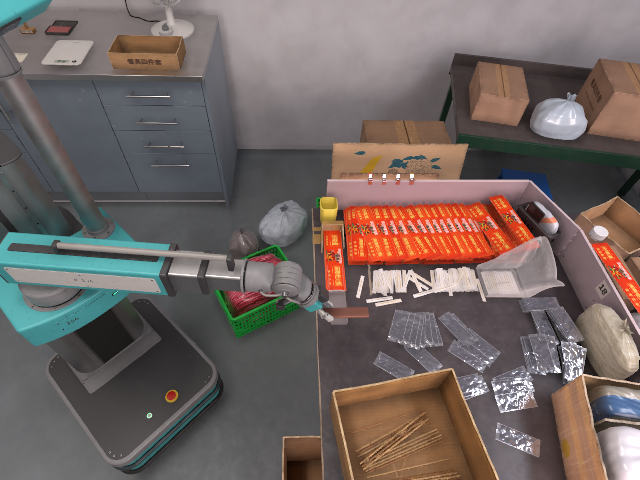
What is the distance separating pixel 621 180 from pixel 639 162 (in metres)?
1.226

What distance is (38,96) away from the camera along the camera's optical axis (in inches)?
74.78

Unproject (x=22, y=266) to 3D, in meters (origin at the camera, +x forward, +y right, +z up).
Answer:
(0.926, -0.675, -0.060)

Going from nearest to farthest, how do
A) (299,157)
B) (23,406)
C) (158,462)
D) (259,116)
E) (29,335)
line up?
(29,335) < (158,462) < (23,406) < (259,116) < (299,157)

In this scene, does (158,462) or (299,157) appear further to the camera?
(299,157)

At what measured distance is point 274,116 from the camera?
8.901 feet

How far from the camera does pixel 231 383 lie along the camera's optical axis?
6.172ft

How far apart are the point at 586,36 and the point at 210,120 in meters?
2.207

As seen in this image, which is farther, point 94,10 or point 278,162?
point 278,162

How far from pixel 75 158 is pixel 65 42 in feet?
1.885

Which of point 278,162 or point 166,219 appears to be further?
point 278,162

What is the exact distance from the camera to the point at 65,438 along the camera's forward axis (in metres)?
1.710

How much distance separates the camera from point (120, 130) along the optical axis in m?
2.066

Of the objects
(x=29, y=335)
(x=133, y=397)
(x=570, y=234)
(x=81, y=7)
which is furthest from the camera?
(x=81, y=7)

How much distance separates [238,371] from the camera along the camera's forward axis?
1917 millimetres

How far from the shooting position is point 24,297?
41.02 inches

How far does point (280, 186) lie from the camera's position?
269.4 cm

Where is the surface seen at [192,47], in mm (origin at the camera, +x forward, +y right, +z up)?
(1969, -615, 929)

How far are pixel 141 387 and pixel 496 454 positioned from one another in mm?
1269

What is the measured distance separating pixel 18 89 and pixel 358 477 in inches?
45.11

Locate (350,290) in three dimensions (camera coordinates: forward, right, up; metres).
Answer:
(1.343, 0.100, -0.166)

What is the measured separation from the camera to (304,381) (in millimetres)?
1901

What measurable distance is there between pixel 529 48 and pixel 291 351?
7.271ft
